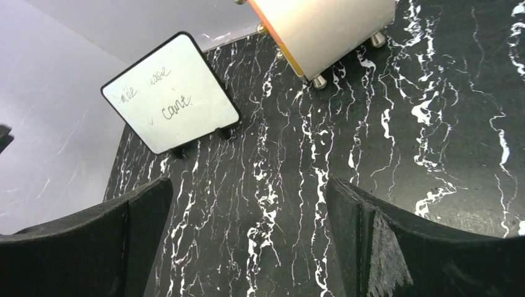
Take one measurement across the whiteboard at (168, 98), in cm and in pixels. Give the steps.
True size: about 20.2 cm
Endpoints: (142, 58), (195, 138)
Size in pixels = sqrt((195 - 142)^2 + (138 - 58)^2) = 96 px
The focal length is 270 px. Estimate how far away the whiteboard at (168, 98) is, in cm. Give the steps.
Depth = focal length * true size / size in pixels = 270 * 20.2 / 96 = 56.8 cm
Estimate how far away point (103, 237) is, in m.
0.082
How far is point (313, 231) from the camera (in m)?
0.446
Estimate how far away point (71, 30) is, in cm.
81.1
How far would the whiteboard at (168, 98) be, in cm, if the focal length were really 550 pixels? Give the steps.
Depth = focal length * true size / size in pixels = 550 * 20.2 / 96 = 115.7 cm
